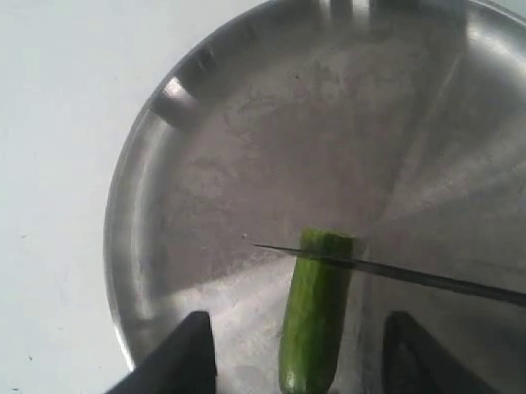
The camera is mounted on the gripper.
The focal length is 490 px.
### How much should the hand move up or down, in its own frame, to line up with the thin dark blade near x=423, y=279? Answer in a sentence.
The up/down move of the end effector in its own frame that lines it up with the thin dark blade near x=423, y=279 is 3.9 cm down.

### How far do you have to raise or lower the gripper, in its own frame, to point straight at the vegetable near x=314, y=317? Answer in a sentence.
The gripper's vertical error to the vegetable near x=314, y=317, expressed in its own frame, is 3.8 cm down.

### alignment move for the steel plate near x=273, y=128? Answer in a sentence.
Translate 1.2 cm to the left and 2.4 cm up.

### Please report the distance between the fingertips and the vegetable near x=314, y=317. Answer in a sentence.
I'd put it at 8.3 cm.

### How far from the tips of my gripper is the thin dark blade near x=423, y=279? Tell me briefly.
Estimated at 13.2 cm.

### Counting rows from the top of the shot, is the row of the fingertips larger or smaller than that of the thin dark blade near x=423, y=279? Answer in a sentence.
The row number is larger for the fingertips.

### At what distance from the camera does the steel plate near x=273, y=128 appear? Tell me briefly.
26.0 cm.

